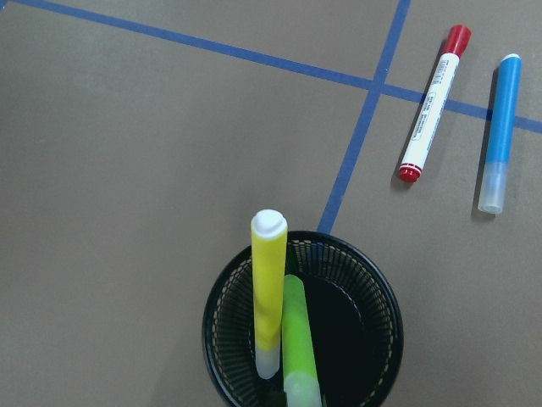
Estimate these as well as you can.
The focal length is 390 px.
Prompt: What distance is the spot at pixel (350, 50) from the camera at, in cm? Roughly is fine. Answer in JSON.
Response: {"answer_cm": 34}

Prompt: What distance is the spot at pixel (314, 311) from the camera at, in cm? Roughly is fine. Answer in JSON.
Response: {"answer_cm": 23}

Prompt: What distance is the spot at pixel (131, 38) from the camera at, in cm? Roughly is fine. Answer in JSON.
Response: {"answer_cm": 37}

Prompt: What distance is the spot at pixel (372, 182) from the camera at, in cm? Roughly is fine. Answer in JSON.
Response: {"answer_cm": 30}

Prompt: What distance is the spot at pixel (419, 213) from the camera at, in cm? Roughly is fine. Answer in JSON.
Response: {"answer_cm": 28}

